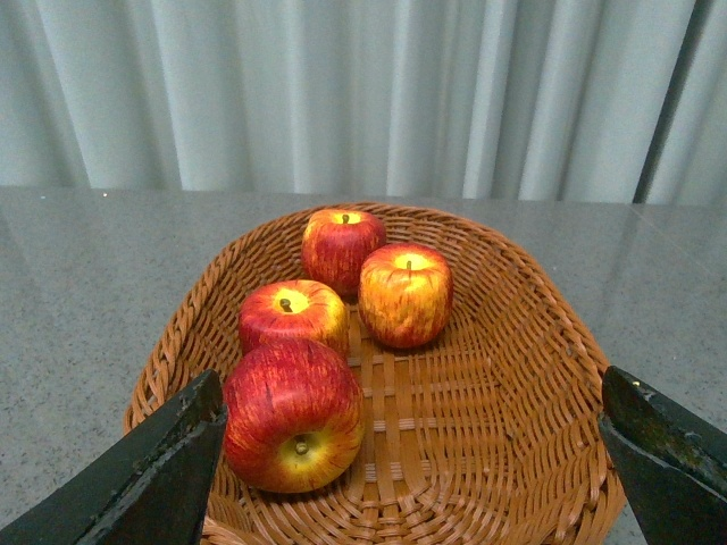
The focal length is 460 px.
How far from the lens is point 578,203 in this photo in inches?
25.25

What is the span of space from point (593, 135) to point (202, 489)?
68.9cm

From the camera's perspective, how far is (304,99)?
0.589m

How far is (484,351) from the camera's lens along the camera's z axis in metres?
0.324

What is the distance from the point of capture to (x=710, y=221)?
23.10 inches

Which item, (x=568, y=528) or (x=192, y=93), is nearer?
(x=568, y=528)

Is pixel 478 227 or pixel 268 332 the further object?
pixel 478 227

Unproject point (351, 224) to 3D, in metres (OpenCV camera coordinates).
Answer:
(-0.009, -0.043, 0.356)

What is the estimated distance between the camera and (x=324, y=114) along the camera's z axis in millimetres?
615

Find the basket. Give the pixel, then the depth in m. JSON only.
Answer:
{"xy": [500, 410], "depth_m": 0.277}

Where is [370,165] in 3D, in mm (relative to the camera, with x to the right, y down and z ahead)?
(12, -167, 664)

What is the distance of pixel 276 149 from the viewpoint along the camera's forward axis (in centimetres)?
64.8

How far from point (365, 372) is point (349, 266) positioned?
83 millimetres

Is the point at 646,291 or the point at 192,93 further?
the point at 192,93

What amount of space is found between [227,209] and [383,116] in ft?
0.805

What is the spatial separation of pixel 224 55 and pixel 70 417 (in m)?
0.487

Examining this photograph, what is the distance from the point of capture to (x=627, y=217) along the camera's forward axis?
0.595m

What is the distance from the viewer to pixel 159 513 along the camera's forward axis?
0.245 feet
